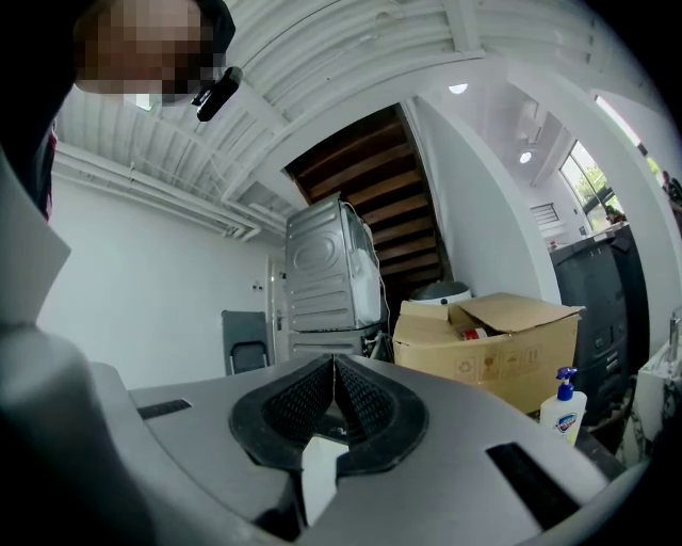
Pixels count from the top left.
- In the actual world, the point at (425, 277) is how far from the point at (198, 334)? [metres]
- 2.961 m
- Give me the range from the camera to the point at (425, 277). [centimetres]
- 214.9 cm
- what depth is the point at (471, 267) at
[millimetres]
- 1188 mm
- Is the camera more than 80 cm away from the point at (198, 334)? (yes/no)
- yes
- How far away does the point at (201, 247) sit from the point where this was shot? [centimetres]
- 164.3 cm
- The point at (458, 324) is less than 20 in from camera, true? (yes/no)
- no
